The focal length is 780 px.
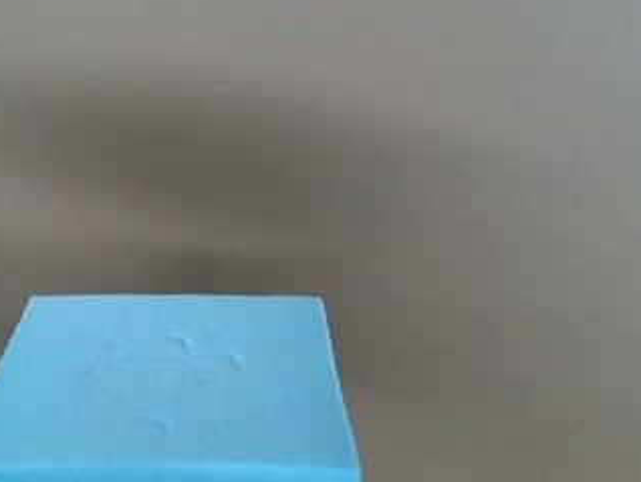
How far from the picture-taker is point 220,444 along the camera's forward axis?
0.12 meters

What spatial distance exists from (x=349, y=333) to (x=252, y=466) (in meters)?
0.20

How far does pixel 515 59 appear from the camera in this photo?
0.934 feet

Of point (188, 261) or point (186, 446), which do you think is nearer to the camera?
point (186, 446)

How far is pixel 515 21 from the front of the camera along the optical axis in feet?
0.92

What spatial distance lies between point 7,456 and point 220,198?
179 millimetres

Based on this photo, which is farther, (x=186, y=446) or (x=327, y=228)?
(x=327, y=228)

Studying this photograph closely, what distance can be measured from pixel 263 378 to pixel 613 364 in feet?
0.82

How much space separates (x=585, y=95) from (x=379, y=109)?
78 mm

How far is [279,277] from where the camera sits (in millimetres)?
297

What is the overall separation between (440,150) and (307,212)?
5.4 cm

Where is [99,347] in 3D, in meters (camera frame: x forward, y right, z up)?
(0.136, -0.039, -0.019)

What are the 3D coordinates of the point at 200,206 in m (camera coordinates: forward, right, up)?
(0.280, -0.044, 0.012)

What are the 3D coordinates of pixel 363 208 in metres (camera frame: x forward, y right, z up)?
(0.294, 0.015, 0.012)

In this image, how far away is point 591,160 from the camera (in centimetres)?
30.7

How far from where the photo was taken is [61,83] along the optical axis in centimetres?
25.1

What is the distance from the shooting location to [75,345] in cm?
13.5

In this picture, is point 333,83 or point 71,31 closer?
point 71,31

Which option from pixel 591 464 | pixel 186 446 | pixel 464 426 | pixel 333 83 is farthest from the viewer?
pixel 591 464

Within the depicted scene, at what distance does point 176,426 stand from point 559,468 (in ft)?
0.93

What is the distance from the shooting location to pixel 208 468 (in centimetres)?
11.1

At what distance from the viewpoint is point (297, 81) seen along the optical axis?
0.884ft

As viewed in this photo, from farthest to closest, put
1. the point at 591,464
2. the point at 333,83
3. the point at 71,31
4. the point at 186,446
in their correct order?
the point at 591,464 > the point at 333,83 > the point at 71,31 > the point at 186,446
